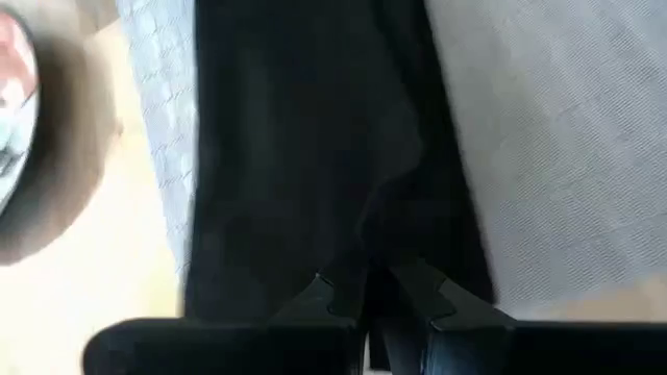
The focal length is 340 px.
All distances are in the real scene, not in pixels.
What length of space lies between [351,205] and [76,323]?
20.6 centimetres

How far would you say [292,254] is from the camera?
17.7cm

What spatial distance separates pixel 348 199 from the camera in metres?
0.172

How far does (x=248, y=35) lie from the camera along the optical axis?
7.93 inches

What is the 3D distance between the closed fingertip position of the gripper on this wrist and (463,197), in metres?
0.073

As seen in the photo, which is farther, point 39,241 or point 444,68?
point 39,241

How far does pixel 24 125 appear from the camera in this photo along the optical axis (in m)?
0.254

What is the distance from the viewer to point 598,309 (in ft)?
0.462

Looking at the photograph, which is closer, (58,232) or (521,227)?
(521,227)

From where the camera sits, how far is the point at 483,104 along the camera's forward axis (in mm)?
166

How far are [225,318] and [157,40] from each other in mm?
196

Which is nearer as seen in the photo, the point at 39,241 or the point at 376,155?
the point at 376,155

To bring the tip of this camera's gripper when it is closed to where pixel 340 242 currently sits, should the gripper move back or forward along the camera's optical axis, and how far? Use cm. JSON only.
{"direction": "forward", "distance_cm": 6.0}

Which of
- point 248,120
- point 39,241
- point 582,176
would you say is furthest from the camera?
point 39,241

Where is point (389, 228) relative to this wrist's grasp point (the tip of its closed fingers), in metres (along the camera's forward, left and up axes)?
(0.051, -0.015, 0.001)

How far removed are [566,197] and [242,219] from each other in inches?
6.29

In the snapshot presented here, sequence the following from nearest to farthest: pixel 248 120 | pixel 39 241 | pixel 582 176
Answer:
pixel 582 176, pixel 248 120, pixel 39 241

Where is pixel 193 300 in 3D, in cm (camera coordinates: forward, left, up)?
(18.9, 8.1, -6.2)

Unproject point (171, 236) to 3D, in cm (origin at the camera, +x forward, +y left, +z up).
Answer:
(21.0, 10.3, -2.9)

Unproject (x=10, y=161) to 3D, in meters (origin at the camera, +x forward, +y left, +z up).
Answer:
(0.253, 0.246, 0.022)

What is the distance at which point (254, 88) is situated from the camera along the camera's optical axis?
19.6 cm

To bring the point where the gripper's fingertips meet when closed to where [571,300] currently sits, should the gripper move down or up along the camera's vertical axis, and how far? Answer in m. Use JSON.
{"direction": "down", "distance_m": 0.028}

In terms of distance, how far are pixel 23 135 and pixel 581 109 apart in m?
0.364

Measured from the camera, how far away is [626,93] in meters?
0.149

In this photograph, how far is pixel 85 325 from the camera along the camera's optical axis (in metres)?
0.221

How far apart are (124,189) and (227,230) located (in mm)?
95

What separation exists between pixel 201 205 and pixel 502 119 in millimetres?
168
